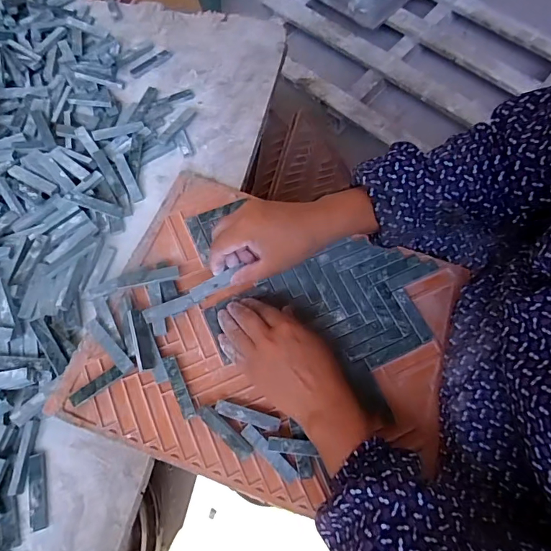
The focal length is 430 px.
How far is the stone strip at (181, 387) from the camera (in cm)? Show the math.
Endpoints: (167, 356), (191, 418)
Actual span: about 6.5 cm
Apparent span = sqrt((191 - 167)^2 + (418 - 356)^2) = 66 px
Depth = focal length * actual span / apparent span = 430 * 6.5 / 66 = 42.3 cm
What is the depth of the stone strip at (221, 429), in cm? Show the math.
Endpoints: (200, 407), (249, 456)
Actual span: about 6.6 cm
Apparent span = sqrt((249 - 200)^2 + (456 - 407)^2) = 69 px
Depth = focal length * actual span / apparent span = 430 * 6.6 / 69 = 41.1 cm
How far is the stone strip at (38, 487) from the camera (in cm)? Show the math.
Endpoints: (37, 452), (39, 530)
Actual span: about 7.1 cm
Apparent span = sqrt((39 - 37)^2 + (530 - 452)^2) = 78 px
Depth = focal length * actual span / apparent span = 430 * 7.1 / 78 = 39.1 cm
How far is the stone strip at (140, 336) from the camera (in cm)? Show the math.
Endpoints: (136, 309), (148, 370)
Actual span: about 6.1 cm
Apparent span = sqrt((148 - 136)^2 + (370 - 309)^2) = 62 px
Depth = focal length * actual span / apparent span = 430 * 6.1 / 62 = 42.3 cm
